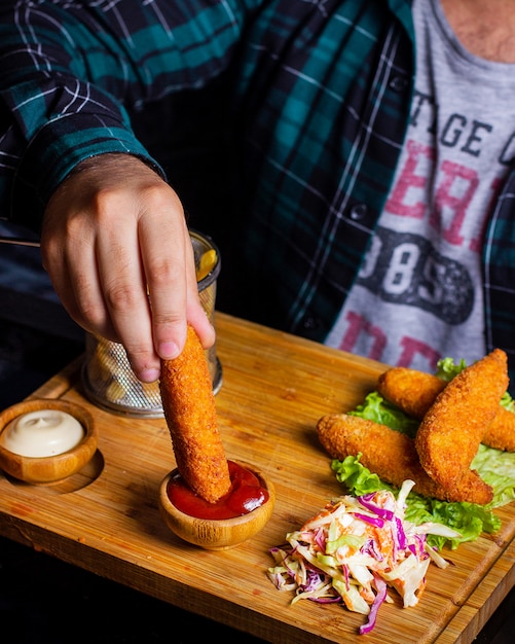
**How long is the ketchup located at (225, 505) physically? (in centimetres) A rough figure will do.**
roughly 6 cm

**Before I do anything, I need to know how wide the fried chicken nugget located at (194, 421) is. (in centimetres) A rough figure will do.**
roughly 3 cm

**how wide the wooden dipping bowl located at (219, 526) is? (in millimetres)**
roughly 59 mm

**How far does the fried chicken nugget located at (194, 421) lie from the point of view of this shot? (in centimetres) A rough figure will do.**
roughly 73 cm

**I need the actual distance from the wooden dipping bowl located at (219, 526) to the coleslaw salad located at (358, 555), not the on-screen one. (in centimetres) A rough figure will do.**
roughly 8 cm

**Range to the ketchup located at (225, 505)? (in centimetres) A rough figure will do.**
roughly 73 cm

